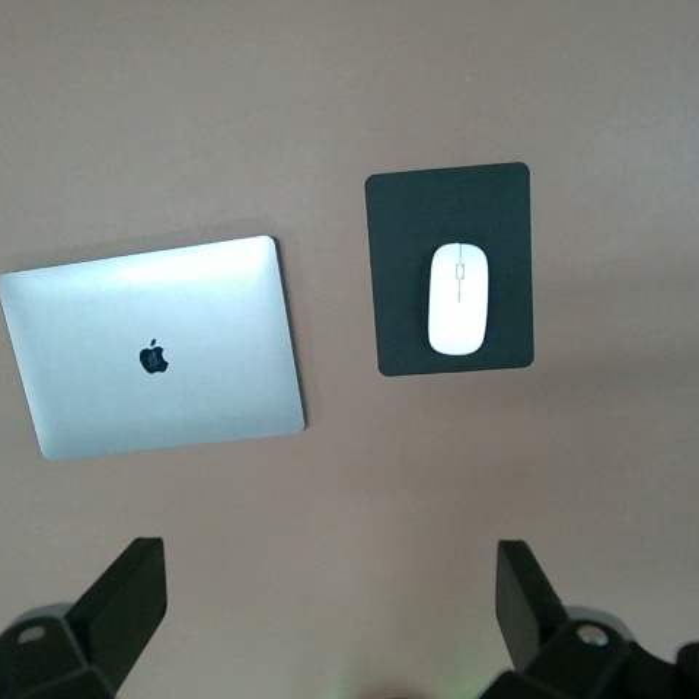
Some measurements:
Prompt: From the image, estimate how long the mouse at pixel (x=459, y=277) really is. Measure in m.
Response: 0.11 metres

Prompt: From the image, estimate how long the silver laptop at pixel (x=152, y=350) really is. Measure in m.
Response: 0.31 metres

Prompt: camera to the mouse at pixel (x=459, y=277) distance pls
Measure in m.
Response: 0.56 metres

